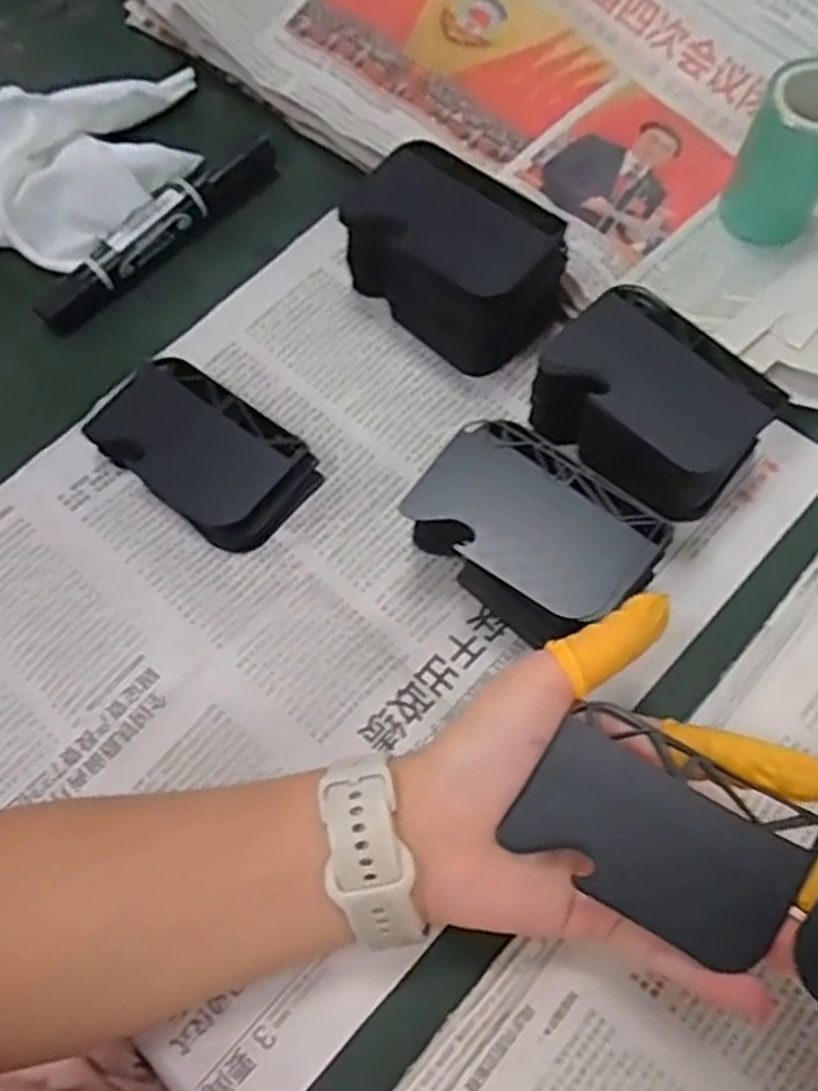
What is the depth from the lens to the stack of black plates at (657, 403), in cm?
34.4
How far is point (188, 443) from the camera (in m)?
0.352
